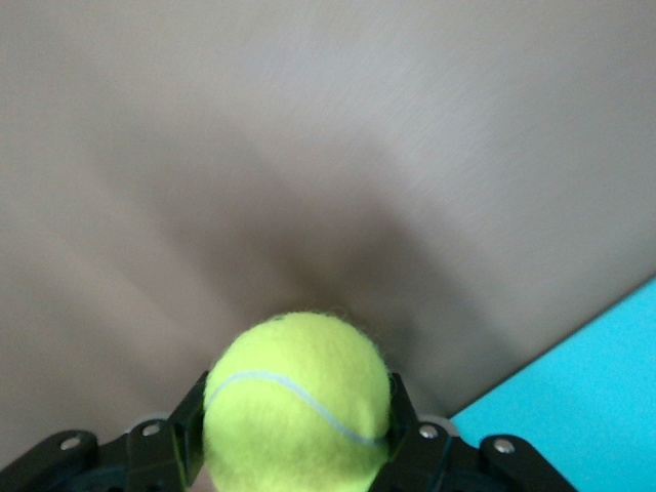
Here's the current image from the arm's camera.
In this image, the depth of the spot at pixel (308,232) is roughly 18.2 centimeters.
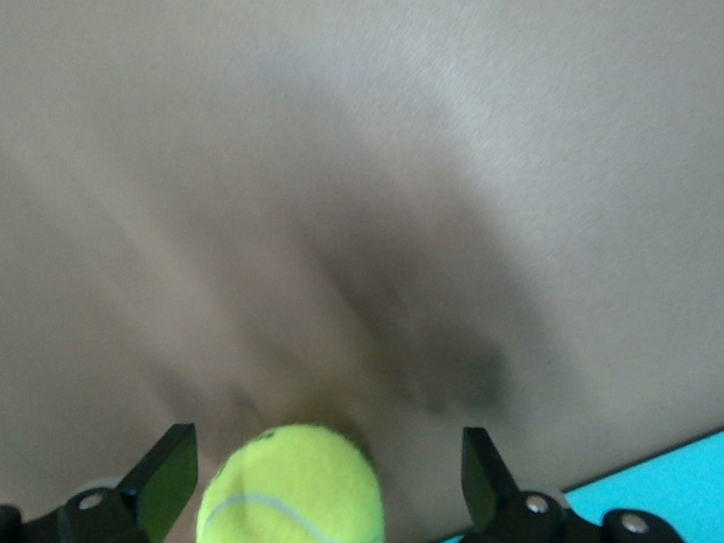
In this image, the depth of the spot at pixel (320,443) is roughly 15.6 centimeters.
